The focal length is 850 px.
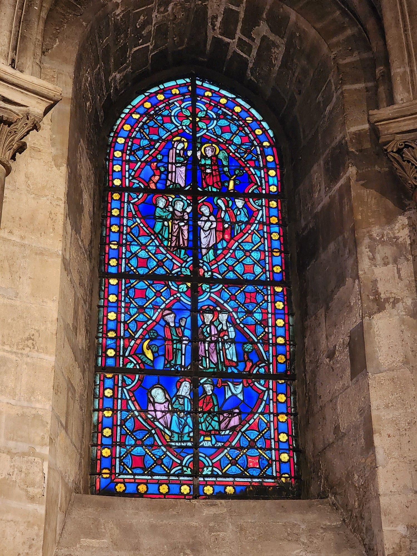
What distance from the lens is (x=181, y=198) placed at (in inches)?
276

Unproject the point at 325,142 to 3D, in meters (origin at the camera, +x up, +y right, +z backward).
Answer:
(1.05, 0.91, -6.60)

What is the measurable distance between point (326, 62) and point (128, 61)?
1702mm

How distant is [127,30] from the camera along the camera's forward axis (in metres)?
6.90

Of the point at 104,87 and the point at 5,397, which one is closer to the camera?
the point at 5,397

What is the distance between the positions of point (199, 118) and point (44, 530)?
13.2 ft

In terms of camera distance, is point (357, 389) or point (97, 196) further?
point (97, 196)

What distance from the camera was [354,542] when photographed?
17.3 feet

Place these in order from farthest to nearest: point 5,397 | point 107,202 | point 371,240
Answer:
1. point 107,202
2. point 371,240
3. point 5,397

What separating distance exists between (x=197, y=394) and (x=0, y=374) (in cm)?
174

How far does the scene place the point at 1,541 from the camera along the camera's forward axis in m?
4.53

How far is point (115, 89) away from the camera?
729 centimetres

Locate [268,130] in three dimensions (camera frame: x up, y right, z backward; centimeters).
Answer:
(129, 53, -748)

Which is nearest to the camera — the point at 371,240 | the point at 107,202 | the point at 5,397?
the point at 5,397

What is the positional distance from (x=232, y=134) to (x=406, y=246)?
2.25m

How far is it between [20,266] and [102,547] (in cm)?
176

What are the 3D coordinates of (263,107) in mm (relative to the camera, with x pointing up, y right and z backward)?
(1516, 488, -7562)

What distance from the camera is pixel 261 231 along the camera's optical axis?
273 inches

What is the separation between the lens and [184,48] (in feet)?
24.6

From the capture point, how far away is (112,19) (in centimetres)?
667

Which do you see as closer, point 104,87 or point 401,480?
point 401,480

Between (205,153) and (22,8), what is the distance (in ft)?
6.62

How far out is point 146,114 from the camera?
7414 millimetres
